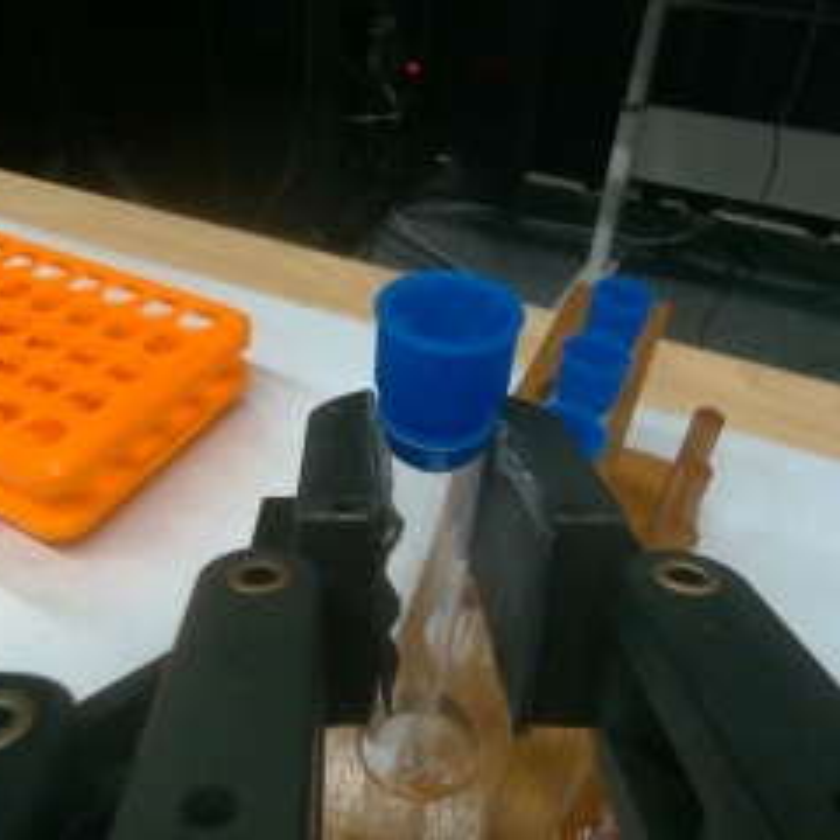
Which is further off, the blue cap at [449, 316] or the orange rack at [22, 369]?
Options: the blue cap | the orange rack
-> the orange rack
